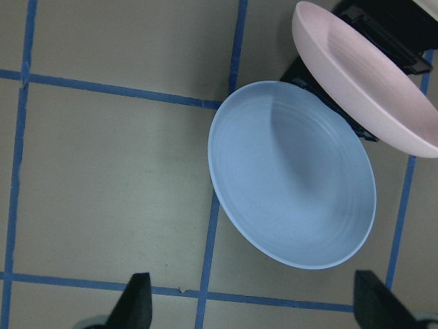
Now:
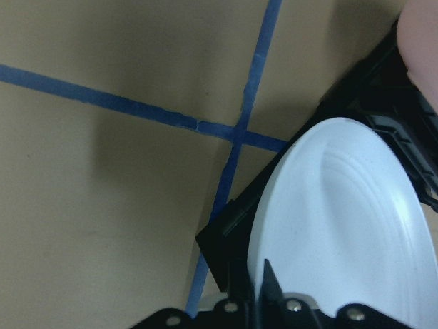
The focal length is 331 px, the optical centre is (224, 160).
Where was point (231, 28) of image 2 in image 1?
[215, 45]
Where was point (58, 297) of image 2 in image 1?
[136, 208]
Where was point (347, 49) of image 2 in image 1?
[292, 44]
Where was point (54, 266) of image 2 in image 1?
[132, 190]
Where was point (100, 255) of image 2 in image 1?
[156, 183]
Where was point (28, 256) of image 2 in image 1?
[119, 184]
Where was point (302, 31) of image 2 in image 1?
[260, 39]
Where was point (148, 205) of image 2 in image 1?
[179, 152]
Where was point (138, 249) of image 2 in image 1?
[176, 179]
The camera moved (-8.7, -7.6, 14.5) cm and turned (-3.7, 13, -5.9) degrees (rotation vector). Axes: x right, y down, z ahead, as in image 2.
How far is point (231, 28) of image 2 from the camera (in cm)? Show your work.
Same point in image 1: (215, 45)
Lens distortion: small
Without the rotation = (215, 45) rotated by (3.7, -13, 5.9) degrees = (151, 12)
Shift in x = 151 − 231 = -80 px
Pixels from centre = 151 − 224 = -73 px
Depth = (focal length × move right − pixels from centre × move ahead) ÷ shift = (331 × (-8.7) − (-73) × 14.5) ÷ (-80) = (-2879.7 − (-1058.5)) ÷ (-80) = -1821.2 ÷ (-80) = 22.8 cm
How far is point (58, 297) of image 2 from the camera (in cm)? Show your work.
Same point in image 1: (136, 208)
Lens distortion: small
Without the rotation = (136, 208) rotated by (3.7, -13, 5.9) degrees = (46, 176)
Shift in y = 176 − 297 = -121 px
Pixels from centre = 176 − 160 = 16 px
Depth = (focal length × move down − pixels from centre × move ahead) ÷ shift = (331 × (-7.6) − 16 × 14.5) ÷ (-121) = (-2515.6 − 232) ÷ (-121) = -2747.6 ÷ (-121) = 22.7 cm
